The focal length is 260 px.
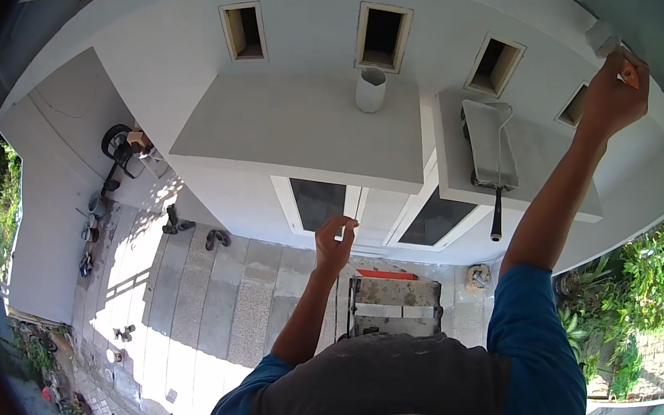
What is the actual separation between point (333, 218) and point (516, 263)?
343 mm

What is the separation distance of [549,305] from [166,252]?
3.286 m

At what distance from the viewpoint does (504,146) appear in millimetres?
621

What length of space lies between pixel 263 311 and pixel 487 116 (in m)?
2.540

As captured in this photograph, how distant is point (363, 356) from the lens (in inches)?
10.72

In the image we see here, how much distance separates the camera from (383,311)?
7.985 feet

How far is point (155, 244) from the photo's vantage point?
8.361 feet

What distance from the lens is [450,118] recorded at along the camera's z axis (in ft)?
2.389

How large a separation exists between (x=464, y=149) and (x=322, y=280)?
1.814 feet

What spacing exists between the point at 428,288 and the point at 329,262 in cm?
40.7

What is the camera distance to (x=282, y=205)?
187.0 centimetres

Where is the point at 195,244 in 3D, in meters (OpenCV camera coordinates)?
(-1.589, 0.430, 2.626)

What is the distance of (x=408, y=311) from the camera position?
2.474 m

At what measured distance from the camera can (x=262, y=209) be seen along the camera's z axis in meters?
1.990

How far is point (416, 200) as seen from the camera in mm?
1565

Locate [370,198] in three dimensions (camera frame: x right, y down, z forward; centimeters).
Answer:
(23.7, -5.7, 154.5)

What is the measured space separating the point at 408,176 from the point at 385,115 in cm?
21.2

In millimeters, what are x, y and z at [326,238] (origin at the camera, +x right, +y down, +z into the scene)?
(-12, 61, 498)
